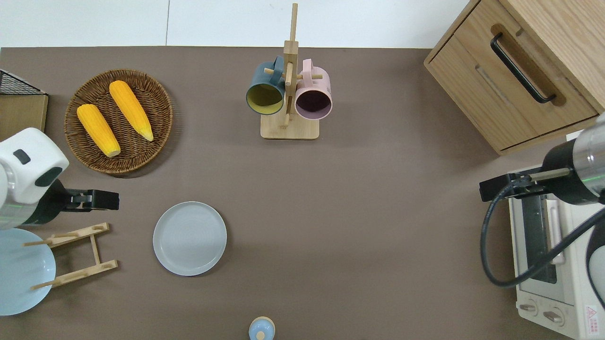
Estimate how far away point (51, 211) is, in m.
0.444
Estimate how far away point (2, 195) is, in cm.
35.9
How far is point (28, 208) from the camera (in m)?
0.399
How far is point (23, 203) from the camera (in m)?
0.386
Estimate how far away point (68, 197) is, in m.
0.470
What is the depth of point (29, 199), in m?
0.390
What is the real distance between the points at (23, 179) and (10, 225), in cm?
6.4
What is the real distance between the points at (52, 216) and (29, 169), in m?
0.096
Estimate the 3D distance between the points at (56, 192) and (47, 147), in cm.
8.2
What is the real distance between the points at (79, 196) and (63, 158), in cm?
9.9
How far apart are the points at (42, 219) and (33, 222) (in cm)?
1.0
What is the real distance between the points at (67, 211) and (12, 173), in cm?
12.8
